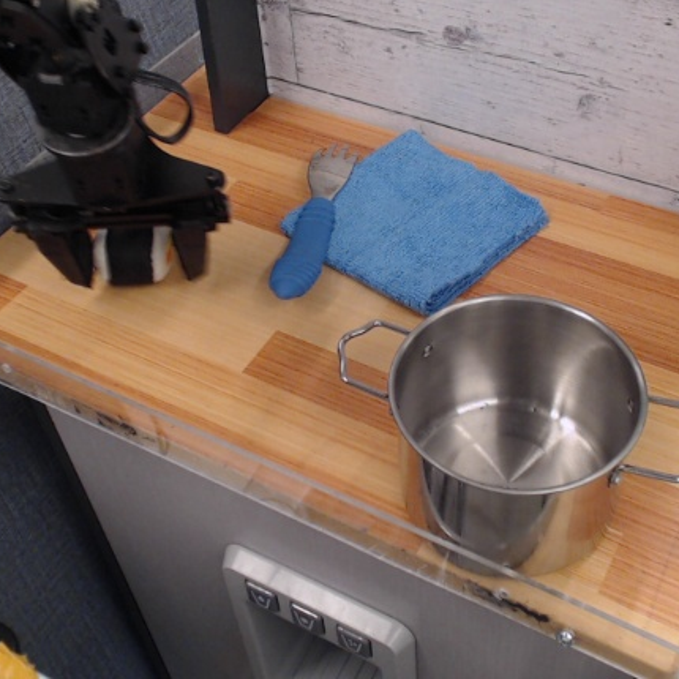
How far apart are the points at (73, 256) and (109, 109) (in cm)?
10.4
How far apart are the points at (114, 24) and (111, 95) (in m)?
0.03
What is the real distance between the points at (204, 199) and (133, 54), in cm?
7.9
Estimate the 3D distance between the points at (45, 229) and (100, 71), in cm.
11.0
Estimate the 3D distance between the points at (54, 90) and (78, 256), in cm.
12.3
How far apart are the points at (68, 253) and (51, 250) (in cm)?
0.8
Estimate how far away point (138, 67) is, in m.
0.40
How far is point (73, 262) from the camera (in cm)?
46.8
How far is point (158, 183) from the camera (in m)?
0.44
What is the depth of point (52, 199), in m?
0.43
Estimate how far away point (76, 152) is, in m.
0.39
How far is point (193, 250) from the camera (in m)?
0.46
